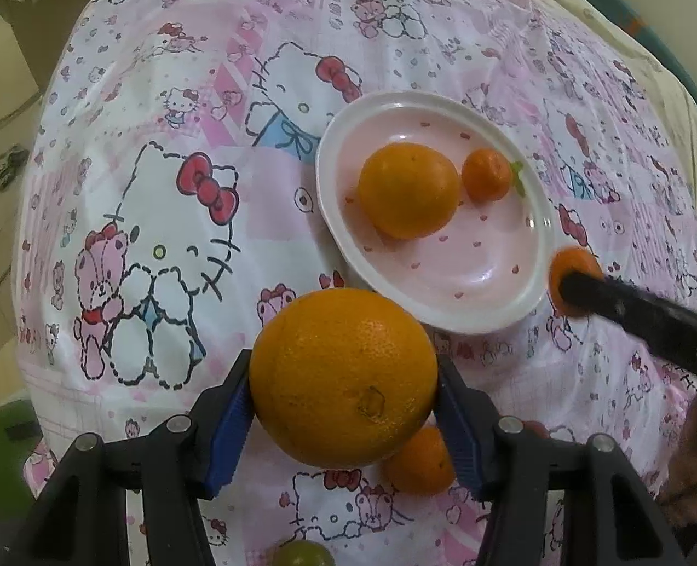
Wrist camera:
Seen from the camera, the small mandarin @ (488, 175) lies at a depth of 23.3 cm.
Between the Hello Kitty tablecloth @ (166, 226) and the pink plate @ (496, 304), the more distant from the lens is the pink plate.
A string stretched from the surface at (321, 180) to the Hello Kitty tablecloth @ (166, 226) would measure 9.5 cm.
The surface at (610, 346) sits 25.1 cm from the camera.
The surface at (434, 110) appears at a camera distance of 25.2 cm.
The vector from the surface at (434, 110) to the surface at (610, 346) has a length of 27.6 cm.
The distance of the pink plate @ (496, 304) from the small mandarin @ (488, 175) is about 9.8 cm.
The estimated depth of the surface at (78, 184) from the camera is 15.8 cm.
